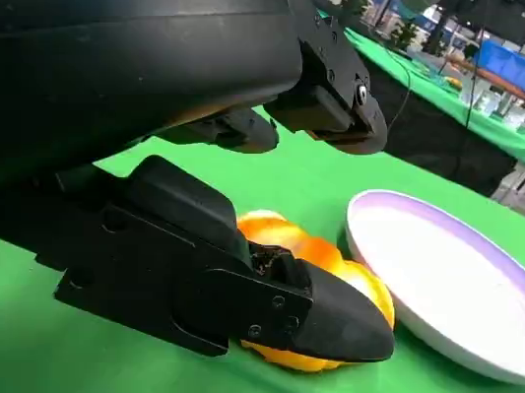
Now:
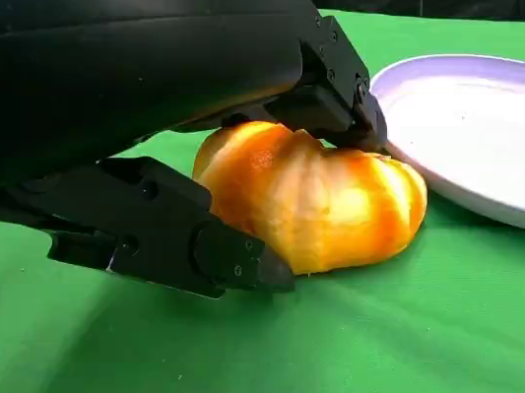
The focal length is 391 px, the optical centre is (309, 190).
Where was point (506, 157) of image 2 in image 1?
[438, 292]
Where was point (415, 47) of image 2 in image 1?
[381, 178]
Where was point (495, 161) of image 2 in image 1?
[430, 293]
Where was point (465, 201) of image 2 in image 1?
[408, 319]
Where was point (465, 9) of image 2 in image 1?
[417, 155]
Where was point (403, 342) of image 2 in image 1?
out of view
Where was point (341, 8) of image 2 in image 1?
hidden
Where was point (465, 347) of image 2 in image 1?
out of view
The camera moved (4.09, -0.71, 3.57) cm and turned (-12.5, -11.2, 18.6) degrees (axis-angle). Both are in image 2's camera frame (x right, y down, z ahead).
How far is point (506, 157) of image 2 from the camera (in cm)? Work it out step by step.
In image 1: (438, 292)
Lens distortion: small
Corrected for the turn = (438, 292) rotated by (12.5, 11.2, -18.6) degrees = (539, 149)
Shift in x = 539 − 506 = 33 px
Pixels from centre = 539 − 309 = 230 px
Depth = (focal length × move right − pixels from centre × move ahead) ÷ shift = (391 × 4.09 − 230 × 3.57) ÷ 33 = (1599.19 − 821.1) ÷ 33 = 778.09 ÷ 33 = 23.6 cm
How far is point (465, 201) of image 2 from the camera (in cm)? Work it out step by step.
In image 1: (408, 319)
Lens distortion: small
Corrected for the turn = (408, 319) rotated by (12.5, 11.2, -18.6) degrees = (513, 185)
Shift in x = 513 − 465 = 48 px
Pixels from centre = 513 − 309 = 204 px
Depth = (focal length × move right − pixels from centre × move ahead) ÷ shift = (391 × 4.09 − 204 × 3.57) ÷ 48 = (1599.19 − 728.28) ÷ 48 = 870.91 ÷ 48 = 18.1 cm
